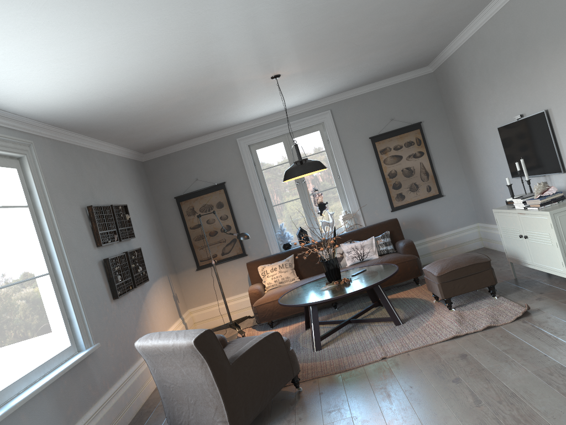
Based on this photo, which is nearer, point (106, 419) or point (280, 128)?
point (106, 419)

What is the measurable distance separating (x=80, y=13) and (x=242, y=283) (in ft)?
16.8

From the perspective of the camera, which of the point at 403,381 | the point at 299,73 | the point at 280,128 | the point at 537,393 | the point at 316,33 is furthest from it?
the point at 280,128

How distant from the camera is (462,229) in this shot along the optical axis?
7.15m

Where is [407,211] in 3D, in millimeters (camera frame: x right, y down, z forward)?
(1819, 26, 7183)

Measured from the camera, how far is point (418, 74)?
712 cm

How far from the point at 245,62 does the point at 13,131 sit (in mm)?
1986

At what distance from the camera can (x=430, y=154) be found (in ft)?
23.5

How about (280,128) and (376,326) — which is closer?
(376,326)

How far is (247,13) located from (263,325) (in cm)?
409

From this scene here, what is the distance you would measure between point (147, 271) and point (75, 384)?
2.41 meters

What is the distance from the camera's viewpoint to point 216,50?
12.5 feet

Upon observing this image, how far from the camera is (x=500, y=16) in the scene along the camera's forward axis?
4.84 meters

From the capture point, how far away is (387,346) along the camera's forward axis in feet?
13.8

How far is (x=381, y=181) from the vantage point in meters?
7.18

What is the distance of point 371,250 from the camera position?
246 inches

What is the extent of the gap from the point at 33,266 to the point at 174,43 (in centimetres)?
214

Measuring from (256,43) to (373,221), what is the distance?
12.8 ft

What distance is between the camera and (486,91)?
18.5 ft

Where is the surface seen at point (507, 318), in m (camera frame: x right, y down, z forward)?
(1.85, 0.90, 4.03)

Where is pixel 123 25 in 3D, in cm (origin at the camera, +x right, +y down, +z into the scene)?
(-95, -109, 292)

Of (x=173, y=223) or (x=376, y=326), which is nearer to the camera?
(x=376, y=326)

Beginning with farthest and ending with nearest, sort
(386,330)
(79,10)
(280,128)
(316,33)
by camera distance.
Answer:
(280,128) → (386,330) → (316,33) → (79,10)
